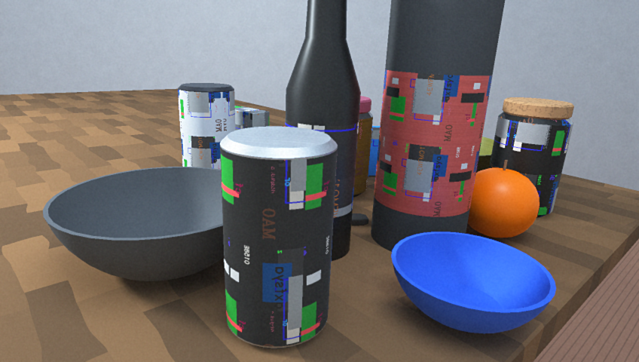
Depth to the bowl at pixel (143, 216), please. Give it in centimeters.
Answer:
About 37.1 cm
camera to the jar at pixel (534, 143) distance pls
Give it in centimeters.
Answer:
About 42.2 cm
Roughly how far is the bowl at pixel (143, 216) from the can at pixel (205, 121) in the actual scene (centimeters)?
Answer:
About 14.4 cm
What is the distance between the camera and point (286, 233) (centimeters)?
Answer:
About 21.3 cm
Depth estimate for point (380, 222), please. Give it in centimeters.
Answer:
About 36.9 cm
Let me check the distance from point (480, 107) to point (502, 360). Give it in centimeters.
Answer:
About 18.5 cm
Which is closer: the can at pixel (205, 121), point (504, 268)?
Answer:
Point (504, 268)
Does point (426, 129) fall at a range of less than 15 cm from the camera?
Answer:
No
